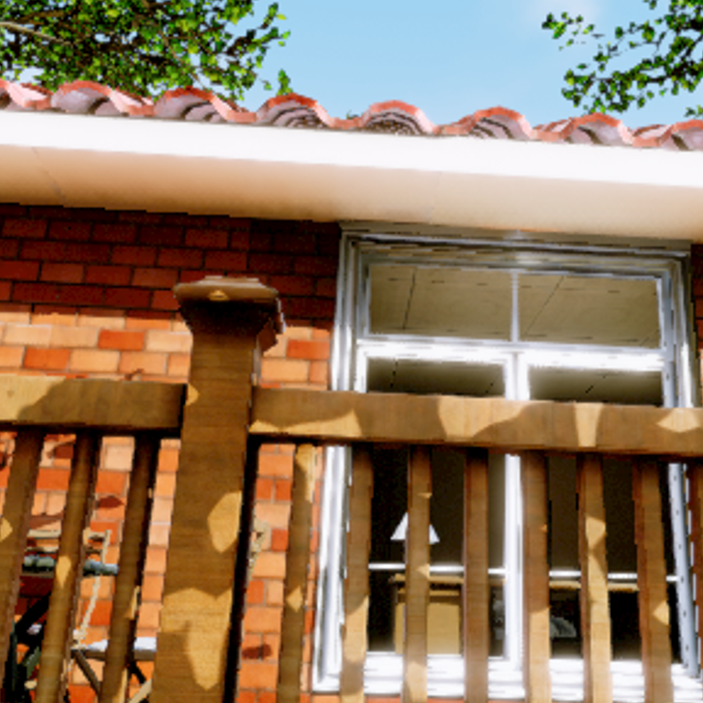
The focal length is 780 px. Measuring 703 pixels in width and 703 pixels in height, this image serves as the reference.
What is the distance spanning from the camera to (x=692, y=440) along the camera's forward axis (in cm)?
110

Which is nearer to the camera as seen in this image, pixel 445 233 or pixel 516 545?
pixel 516 545

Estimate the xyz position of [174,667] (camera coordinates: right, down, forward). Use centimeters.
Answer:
(-22, 40, 100)

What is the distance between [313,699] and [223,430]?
3.02 metres

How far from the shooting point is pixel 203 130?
391 cm

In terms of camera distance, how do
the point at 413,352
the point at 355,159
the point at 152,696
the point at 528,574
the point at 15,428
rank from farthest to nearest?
the point at 413,352 > the point at 355,159 > the point at 15,428 > the point at 528,574 > the point at 152,696

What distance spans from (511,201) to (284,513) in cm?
200

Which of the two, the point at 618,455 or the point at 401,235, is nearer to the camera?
the point at 618,455

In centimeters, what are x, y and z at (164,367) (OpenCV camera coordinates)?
(-98, 8, 419)

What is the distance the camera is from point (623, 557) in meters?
8.48

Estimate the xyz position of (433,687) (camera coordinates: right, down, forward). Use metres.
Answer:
(0.40, 1.60, 3.71)

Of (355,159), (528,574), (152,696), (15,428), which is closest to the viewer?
(152,696)

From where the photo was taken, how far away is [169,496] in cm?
398

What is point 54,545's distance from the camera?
3912mm

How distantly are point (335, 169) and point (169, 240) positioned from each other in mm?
1103

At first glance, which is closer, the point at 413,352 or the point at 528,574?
the point at 528,574

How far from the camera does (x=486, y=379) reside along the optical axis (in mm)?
7684

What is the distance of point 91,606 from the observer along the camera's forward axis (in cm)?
363

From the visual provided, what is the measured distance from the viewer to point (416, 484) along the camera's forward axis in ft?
3.61

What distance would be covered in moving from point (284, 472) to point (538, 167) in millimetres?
2003

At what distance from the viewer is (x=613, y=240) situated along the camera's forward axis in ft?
14.4

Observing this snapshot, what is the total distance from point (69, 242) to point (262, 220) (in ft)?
3.48

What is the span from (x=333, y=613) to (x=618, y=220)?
2.56m
